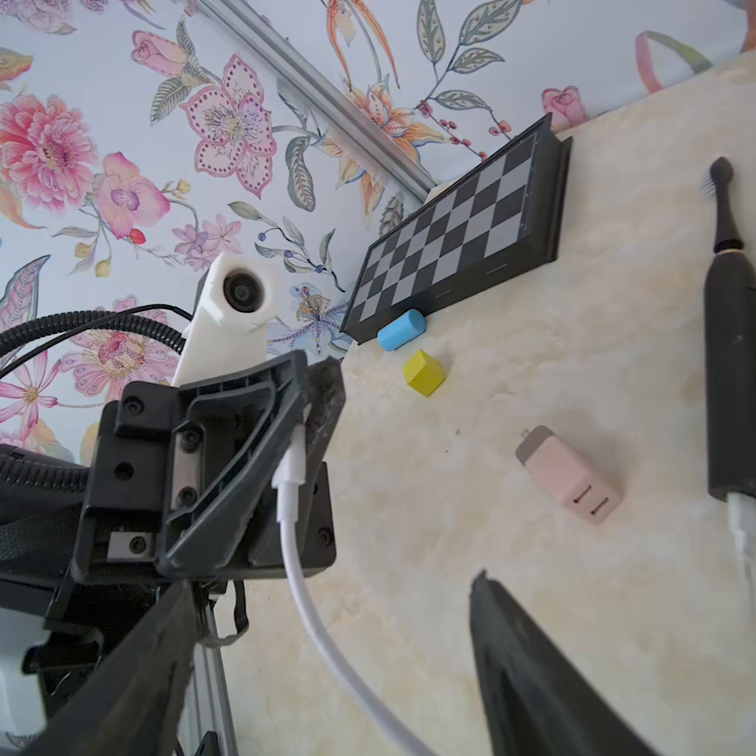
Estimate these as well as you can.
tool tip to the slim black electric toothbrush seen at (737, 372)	0.240 metres
